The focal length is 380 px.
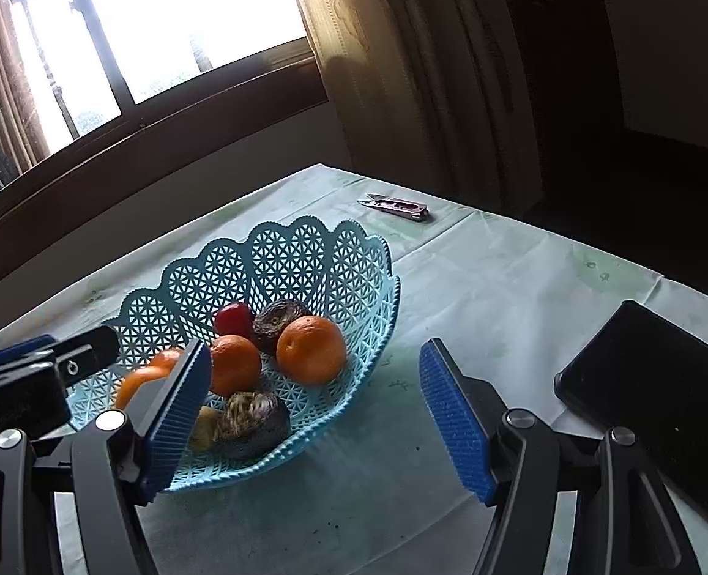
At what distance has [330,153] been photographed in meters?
0.833

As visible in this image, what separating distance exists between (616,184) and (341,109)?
133.5 centimetres

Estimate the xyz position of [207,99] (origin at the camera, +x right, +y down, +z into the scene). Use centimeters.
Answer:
(-29.7, -38.7, 66.5)

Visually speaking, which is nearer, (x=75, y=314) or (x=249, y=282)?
(x=249, y=282)

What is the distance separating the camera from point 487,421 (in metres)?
0.080

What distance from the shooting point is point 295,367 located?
19.2 cm

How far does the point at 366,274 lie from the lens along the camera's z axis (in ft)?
0.736

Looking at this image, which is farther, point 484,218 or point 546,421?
point 484,218

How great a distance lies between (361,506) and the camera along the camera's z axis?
14.6cm

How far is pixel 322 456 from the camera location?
173 mm

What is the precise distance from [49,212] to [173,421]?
0.785 metres

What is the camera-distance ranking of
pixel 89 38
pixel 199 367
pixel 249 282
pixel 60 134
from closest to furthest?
pixel 199 367 < pixel 249 282 < pixel 89 38 < pixel 60 134

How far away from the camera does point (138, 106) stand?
67.5 cm

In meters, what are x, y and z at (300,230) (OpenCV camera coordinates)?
(-0.038, -0.041, 0.269)

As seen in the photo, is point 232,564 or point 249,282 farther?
point 249,282

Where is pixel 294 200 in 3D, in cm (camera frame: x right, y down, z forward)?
(-7.4, -10.9, 46.3)

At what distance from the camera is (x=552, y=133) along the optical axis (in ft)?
4.098

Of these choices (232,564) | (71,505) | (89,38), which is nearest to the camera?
(232,564)

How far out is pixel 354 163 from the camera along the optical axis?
34.54 inches

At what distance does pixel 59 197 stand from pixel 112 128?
0.210 metres

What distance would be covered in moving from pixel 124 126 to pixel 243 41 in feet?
1.161

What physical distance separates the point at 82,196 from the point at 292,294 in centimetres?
63.3

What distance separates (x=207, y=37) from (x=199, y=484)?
3.029ft
